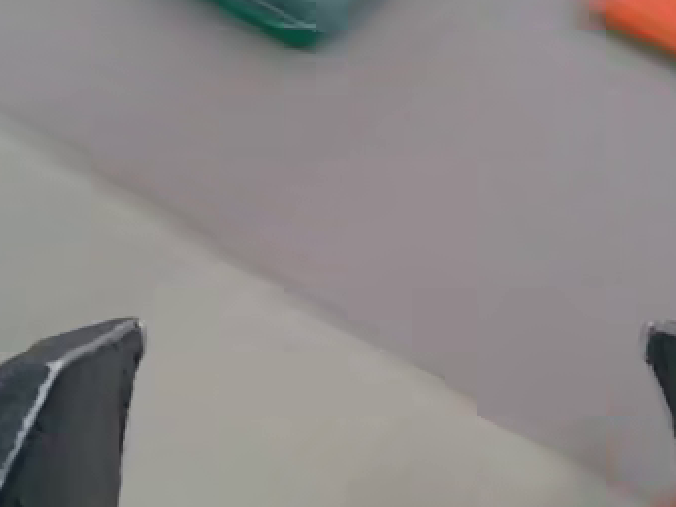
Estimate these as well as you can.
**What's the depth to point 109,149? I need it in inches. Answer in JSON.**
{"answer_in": 11.2}

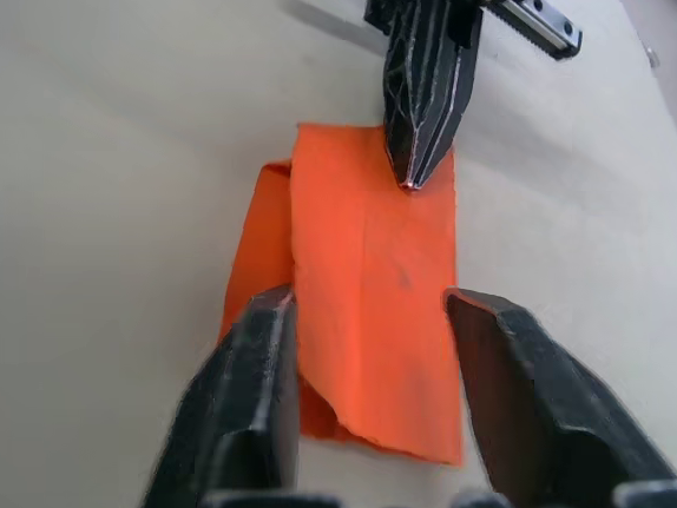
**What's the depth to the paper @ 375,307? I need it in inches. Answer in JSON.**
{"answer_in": 5.1}

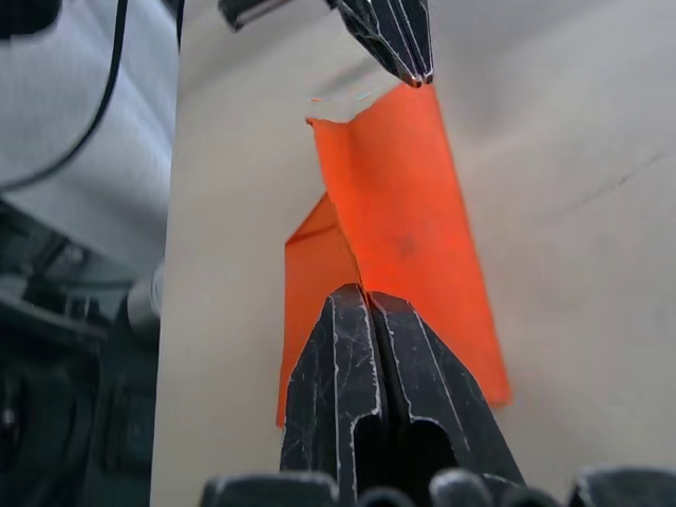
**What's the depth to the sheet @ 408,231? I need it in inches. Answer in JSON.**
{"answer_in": 5.2}

